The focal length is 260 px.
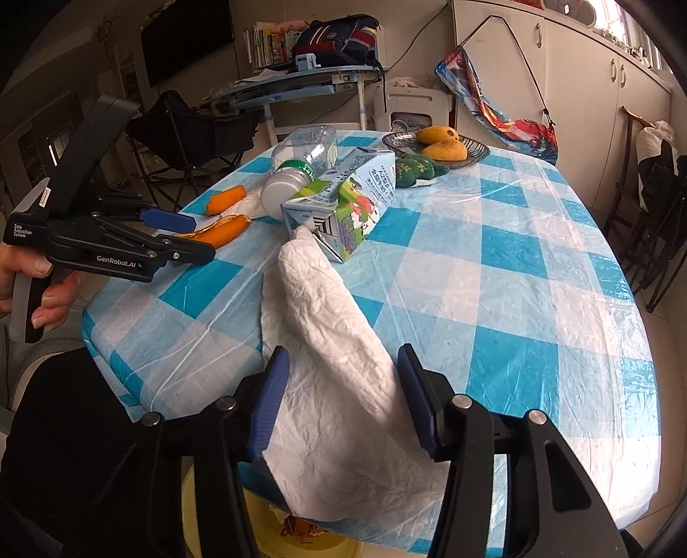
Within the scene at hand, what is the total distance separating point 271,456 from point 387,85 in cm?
130.5

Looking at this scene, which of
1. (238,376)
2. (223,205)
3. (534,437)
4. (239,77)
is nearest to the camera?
(534,437)

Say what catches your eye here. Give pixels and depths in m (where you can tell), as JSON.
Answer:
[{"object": "yellow bin", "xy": [301, 537]}, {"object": "crumpled white paper towel", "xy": [335, 365], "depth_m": 0.102}, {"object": "peel", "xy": [223, 228], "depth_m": 0.203}, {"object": "milk carton", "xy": [344, 206], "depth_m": 0.156}]

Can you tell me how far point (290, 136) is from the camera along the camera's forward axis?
0.24 meters

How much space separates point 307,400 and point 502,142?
1.22 metres

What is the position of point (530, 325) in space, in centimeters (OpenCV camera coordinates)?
(10.9, 2.2, 12.4)

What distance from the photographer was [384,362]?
10.2 centimetres

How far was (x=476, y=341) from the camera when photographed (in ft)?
0.41

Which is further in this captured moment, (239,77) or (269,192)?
(239,77)

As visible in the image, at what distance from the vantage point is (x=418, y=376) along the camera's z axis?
87 millimetres

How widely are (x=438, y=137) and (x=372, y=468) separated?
1.270ft

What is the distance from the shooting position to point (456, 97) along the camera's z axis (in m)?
0.84

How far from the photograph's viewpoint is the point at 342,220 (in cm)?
15.6

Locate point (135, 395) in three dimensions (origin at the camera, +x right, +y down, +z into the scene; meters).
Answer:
(-0.131, 0.068, 0.117)

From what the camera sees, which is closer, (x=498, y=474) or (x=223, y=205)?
(x=498, y=474)

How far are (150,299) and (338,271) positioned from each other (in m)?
0.15

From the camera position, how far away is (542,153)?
0.76m

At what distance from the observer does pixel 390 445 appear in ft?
0.29
